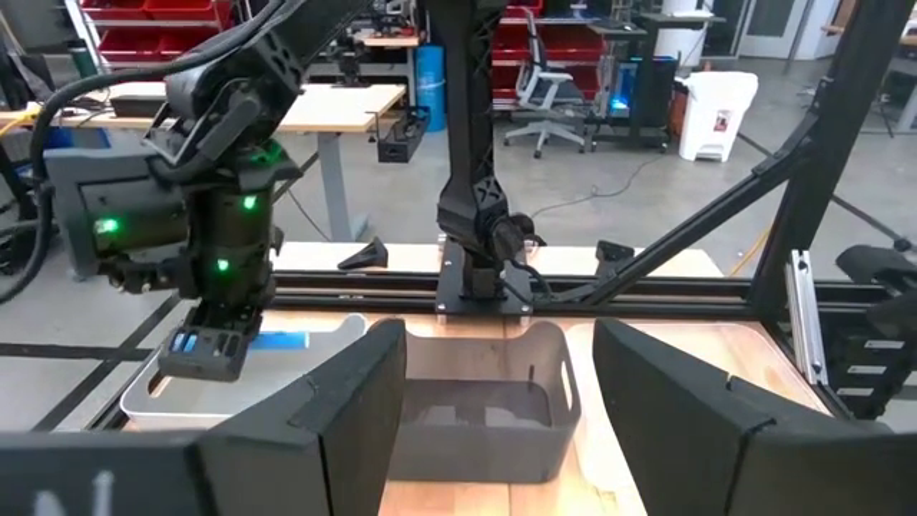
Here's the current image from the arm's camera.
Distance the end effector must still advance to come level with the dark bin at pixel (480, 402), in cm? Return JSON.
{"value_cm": 31.2}
